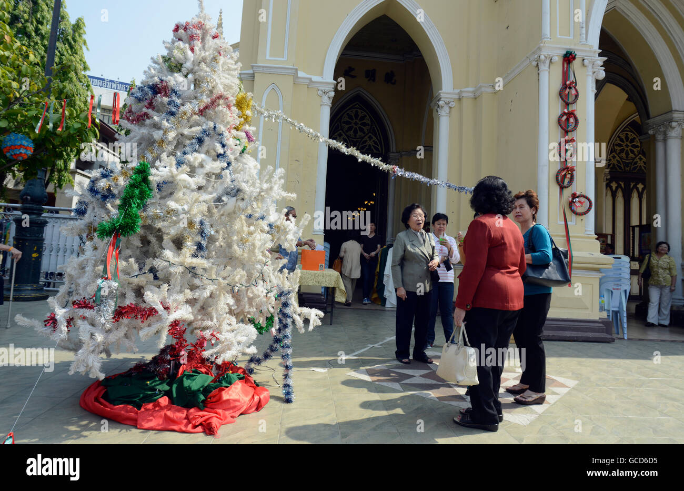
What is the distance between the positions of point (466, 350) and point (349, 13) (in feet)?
26.0

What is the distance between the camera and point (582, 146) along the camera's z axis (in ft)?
21.0

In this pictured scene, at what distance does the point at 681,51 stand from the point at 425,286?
888 centimetres

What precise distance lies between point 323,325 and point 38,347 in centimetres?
363

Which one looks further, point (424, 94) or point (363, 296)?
point (424, 94)

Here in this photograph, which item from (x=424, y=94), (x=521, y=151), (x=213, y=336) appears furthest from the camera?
(x=424, y=94)

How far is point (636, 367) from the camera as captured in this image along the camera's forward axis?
15.2 ft

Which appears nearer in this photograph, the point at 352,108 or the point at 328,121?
the point at 328,121

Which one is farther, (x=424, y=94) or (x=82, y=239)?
(x=424, y=94)

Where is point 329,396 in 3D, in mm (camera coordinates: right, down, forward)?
(-106, 1241, 3279)

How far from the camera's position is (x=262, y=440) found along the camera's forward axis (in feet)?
7.95

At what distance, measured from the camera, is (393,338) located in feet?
18.6

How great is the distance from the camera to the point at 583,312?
617 centimetres

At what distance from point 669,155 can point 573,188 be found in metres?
4.47

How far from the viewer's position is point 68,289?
278 centimetres

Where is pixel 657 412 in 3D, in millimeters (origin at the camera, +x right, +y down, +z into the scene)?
(2541, 1344, 3203)

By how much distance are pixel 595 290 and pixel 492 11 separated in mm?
6122

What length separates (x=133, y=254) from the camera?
2.86 m

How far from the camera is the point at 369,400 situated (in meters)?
3.21

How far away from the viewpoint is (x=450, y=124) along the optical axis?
858 cm

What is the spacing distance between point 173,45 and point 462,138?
6.65m

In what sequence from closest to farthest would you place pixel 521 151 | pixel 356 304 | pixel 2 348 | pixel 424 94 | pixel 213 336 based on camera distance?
1. pixel 213 336
2. pixel 2 348
3. pixel 521 151
4. pixel 356 304
5. pixel 424 94

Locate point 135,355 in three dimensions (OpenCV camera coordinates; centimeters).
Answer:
(-216, 115, 416)
